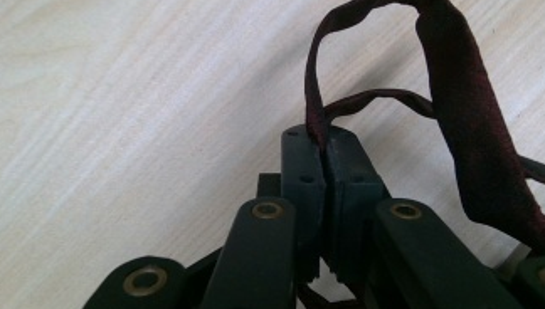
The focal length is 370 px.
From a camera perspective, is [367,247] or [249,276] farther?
[367,247]

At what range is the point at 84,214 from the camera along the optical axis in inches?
5.23

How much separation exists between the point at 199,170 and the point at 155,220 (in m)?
0.02

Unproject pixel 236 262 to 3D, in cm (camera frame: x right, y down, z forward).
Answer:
(-0.6, 1.8, 6.2)

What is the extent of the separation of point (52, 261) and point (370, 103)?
12.6 centimetres

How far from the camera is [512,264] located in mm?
118

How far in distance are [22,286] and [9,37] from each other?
0.09 m

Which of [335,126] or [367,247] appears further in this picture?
[335,126]

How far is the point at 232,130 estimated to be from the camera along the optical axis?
0.13 meters

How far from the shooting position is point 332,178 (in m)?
0.09

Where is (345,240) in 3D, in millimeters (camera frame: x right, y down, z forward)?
(17, 20, 84)

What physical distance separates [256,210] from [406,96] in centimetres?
7.7

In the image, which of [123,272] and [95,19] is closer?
[123,272]

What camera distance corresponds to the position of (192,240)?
0.424ft

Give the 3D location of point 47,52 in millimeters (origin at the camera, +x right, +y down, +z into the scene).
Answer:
(-82, -37, 138)

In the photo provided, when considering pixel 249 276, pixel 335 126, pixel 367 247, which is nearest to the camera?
pixel 249 276

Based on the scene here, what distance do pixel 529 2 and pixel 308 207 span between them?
0.12m

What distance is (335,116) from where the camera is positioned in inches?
4.73

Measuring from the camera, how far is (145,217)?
13.1cm

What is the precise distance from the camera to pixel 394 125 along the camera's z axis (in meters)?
0.13

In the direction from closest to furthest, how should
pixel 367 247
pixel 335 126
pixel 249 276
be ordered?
pixel 249 276 → pixel 367 247 → pixel 335 126

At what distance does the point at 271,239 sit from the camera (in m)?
0.07
